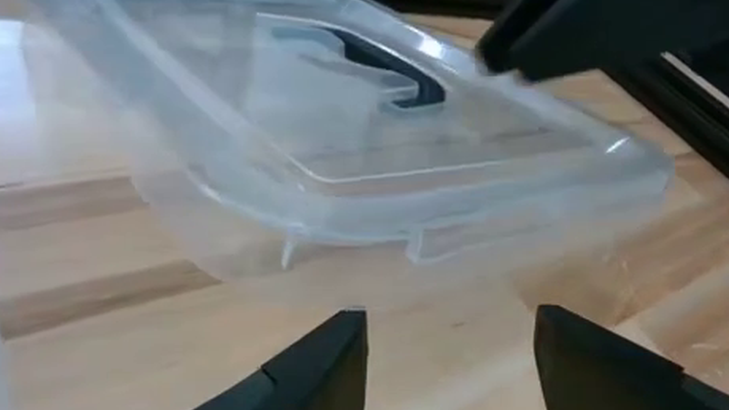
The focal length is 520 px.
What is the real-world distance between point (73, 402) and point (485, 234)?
0.178 metres

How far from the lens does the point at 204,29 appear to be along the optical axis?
288 mm

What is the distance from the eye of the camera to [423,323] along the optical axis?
194mm

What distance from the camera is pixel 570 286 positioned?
23.6 cm

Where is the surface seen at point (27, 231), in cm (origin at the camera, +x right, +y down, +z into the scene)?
(-10.9, 0.9, 17.0)

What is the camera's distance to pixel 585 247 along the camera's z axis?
0.863 ft

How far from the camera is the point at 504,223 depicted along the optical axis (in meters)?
0.256

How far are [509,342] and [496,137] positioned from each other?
150 millimetres

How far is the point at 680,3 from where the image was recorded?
13.8 centimetres

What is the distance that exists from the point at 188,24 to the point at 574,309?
0.801 feet

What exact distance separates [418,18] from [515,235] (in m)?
0.216

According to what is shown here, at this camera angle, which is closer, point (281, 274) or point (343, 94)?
point (281, 274)

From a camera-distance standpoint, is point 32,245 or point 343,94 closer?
point 32,245

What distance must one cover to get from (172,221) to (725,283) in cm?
29.4

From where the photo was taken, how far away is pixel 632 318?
9.21 inches

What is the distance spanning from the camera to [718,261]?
296 millimetres

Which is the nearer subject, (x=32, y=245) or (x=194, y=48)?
(x=32, y=245)

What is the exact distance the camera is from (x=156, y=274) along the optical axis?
0.173 metres

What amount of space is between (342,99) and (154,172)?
11.5 centimetres

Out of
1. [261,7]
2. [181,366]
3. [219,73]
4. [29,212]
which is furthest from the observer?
[261,7]

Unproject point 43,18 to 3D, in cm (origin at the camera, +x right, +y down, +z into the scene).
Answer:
(-15.0, -8.7, 25.4)

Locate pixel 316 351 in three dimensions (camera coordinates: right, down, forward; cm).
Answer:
(-0.7, 2.3, 8.0)

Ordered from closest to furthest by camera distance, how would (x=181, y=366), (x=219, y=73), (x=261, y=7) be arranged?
(x=181, y=366) → (x=219, y=73) → (x=261, y=7)
